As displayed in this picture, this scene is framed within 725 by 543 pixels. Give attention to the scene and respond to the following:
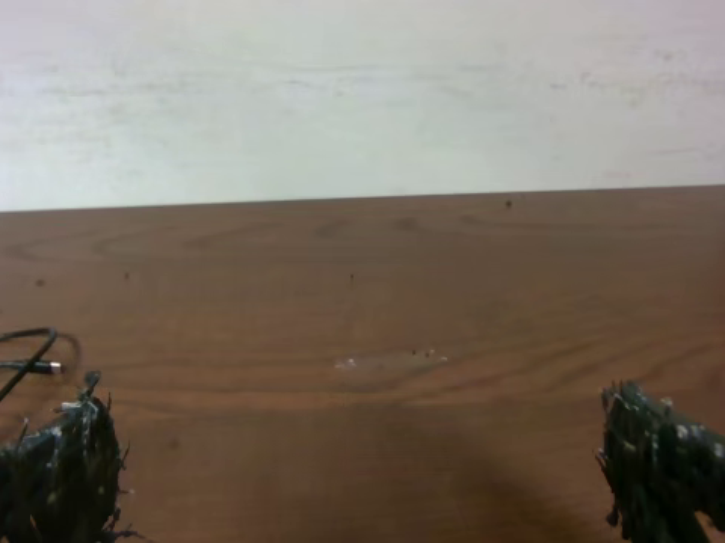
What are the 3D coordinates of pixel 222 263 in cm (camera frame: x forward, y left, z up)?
(49.0, 14.1, 0.8)

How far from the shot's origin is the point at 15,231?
57.4 cm

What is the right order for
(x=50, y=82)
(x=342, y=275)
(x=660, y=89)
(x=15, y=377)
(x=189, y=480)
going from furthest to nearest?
(x=660, y=89), (x=50, y=82), (x=342, y=275), (x=15, y=377), (x=189, y=480)

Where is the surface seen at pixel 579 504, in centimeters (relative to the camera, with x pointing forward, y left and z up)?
(25.9, -11.4, -12.3)

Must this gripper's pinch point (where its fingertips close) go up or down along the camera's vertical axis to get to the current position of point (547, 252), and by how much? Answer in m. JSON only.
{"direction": "up", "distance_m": 0.053}

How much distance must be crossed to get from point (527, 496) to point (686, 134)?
0.520m

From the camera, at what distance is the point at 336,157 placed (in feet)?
1.881

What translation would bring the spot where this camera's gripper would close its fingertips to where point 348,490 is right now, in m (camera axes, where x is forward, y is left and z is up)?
(0.175, 0.006, -0.087)

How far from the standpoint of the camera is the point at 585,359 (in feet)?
1.157

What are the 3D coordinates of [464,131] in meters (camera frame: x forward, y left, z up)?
(0.566, -0.117, 0.161)

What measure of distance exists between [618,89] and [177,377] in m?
0.545

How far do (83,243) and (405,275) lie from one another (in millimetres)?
364

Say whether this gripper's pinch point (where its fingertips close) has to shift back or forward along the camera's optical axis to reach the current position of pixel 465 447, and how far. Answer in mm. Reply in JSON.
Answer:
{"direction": "forward", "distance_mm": 198}

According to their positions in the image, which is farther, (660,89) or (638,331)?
(660,89)

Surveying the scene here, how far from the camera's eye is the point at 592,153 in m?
0.589

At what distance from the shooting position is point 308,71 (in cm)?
52.3

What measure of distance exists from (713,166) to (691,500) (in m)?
0.681

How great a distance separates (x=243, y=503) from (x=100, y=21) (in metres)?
0.485

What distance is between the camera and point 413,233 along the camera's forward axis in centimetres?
52.9

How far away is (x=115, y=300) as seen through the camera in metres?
0.439

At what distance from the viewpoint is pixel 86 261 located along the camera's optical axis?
0.505 metres

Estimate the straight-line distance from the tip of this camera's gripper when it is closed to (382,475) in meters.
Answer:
0.201

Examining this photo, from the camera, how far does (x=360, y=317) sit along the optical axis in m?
0.405

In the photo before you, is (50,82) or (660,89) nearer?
(50,82)

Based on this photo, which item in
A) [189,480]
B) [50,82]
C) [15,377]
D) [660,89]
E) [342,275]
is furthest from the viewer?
[660,89]

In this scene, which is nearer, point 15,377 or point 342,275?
point 15,377

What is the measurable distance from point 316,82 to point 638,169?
1.321 feet
